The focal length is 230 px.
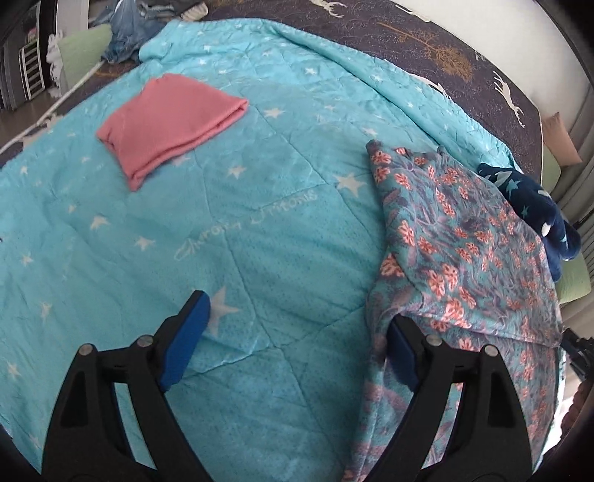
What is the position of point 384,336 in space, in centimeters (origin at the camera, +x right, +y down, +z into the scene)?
(4.5, 4.7, 9.3)

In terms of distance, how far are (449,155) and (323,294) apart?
305 millimetres

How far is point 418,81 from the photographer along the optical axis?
490mm

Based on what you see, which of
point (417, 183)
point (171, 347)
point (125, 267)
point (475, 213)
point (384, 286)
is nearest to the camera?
point (171, 347)

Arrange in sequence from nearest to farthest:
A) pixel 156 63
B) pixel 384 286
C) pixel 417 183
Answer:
1. pixel 384 286
2. pixel 417 183
3. pixel 156 63

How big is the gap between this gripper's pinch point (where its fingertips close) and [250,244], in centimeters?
3.8

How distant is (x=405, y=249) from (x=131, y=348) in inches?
5.88

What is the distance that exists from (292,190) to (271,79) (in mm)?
425

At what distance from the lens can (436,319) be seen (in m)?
0.108

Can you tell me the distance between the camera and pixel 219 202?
16.8 cm

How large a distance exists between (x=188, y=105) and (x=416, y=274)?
12.70 inches

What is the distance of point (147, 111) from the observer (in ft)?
0.867

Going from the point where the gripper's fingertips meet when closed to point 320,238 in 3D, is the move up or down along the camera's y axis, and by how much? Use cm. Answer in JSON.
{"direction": "up", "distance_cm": 3.3}

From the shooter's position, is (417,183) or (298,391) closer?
(298,391)

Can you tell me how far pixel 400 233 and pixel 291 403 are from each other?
118 millimetres

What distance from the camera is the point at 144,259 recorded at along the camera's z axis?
138 millimetres

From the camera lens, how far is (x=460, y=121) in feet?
1.585

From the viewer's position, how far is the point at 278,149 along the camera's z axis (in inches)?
8.27

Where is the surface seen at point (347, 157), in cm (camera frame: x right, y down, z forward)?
(5.6, -7.4, 20.2)

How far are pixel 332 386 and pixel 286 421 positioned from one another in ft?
0.090

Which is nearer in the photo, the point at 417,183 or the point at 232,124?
the point at 417,183

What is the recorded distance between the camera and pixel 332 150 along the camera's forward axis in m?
0.207

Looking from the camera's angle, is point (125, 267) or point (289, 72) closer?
point (125, 267)

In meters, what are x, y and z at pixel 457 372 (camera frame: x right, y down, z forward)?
(0.062, 0.050, 0.054)

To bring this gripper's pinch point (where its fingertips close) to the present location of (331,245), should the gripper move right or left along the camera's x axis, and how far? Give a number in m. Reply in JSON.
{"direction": "right", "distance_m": 0.027}

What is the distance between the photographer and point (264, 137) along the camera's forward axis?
22.6cm

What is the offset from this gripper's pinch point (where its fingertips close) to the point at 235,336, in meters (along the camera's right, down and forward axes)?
(-0.025, 0.015, -0.028)
